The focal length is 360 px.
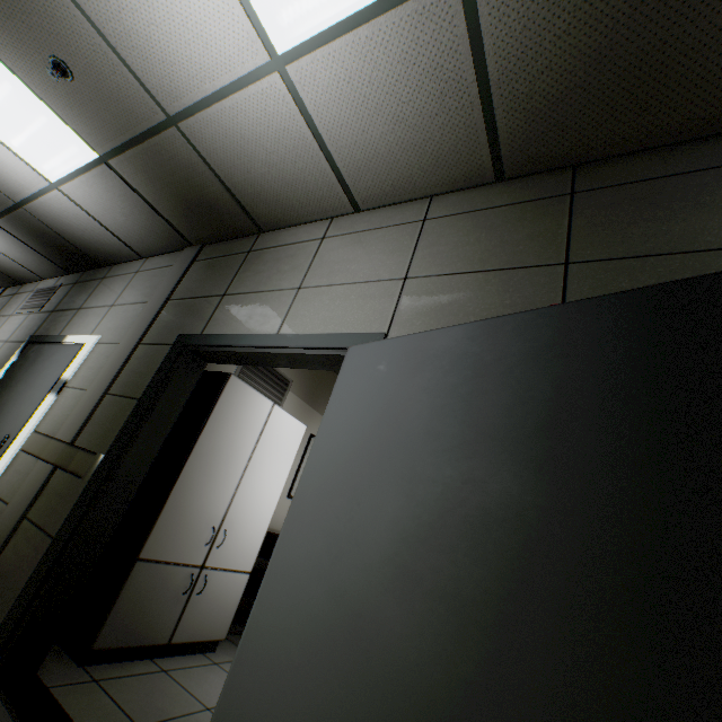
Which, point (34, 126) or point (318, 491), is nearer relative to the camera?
point (318, 491)

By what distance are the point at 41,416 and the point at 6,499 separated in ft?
2.39

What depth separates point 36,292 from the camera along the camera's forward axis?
562 centimetres

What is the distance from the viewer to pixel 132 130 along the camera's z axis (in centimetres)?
265

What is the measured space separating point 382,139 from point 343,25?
1.80 feet

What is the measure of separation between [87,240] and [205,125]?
2898mm

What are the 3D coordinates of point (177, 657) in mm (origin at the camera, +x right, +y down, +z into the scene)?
(-1436, 2320, 2828)

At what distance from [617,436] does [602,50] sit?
168cm

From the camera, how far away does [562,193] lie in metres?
1.90

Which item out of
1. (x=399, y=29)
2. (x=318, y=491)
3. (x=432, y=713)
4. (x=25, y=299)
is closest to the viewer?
(x=432, y=713)

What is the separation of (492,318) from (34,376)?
4.65 meters

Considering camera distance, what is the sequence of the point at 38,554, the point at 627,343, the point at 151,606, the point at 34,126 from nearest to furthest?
the point at 627,343
the point at 38,554
the point at 151,606
the point at 34,126

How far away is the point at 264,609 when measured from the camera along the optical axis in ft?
4.33

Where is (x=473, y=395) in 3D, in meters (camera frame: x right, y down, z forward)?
(0.37, 0.11, 1.19)

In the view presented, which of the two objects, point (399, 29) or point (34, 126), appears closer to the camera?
point (399, 29)

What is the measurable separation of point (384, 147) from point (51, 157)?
3.08m

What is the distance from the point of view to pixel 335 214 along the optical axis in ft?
9.07

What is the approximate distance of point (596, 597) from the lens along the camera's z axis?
737 mm

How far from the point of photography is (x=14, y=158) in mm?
3352

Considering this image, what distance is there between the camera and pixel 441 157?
2129mm

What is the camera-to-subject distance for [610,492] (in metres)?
0.81

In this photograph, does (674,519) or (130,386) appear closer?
(674,519)

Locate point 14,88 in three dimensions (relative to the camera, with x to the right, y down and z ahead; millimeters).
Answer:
(-2537, -1993, 2641)
